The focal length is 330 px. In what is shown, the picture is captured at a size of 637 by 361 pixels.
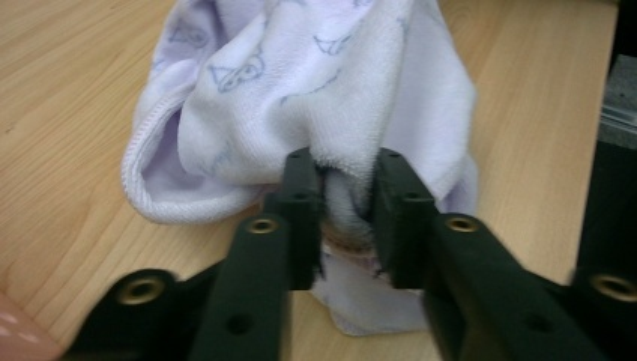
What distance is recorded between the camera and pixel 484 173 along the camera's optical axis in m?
0.201

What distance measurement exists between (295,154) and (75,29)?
31.3 centimetres

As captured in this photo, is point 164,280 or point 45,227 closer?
point 164,280

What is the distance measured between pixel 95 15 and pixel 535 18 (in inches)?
16.10

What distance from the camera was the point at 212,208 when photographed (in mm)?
139

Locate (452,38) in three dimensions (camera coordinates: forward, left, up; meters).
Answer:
(0.278, -0.115, 0.122)

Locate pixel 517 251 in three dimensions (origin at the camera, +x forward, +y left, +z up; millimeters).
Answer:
(173, -106, -38)

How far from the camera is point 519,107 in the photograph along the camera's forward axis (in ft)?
0.758

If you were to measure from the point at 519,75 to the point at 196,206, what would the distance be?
252 millimetres

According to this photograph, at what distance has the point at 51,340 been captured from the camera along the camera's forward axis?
151mm

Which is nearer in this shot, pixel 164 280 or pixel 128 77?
pixel 164 280

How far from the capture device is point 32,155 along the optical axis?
0.216m

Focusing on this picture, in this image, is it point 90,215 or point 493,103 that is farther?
point 493,103

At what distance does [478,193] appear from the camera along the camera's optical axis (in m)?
0.193

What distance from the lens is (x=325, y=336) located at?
0.500 feet

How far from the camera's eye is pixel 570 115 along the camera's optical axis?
22.6cm

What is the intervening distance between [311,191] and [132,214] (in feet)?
0.498
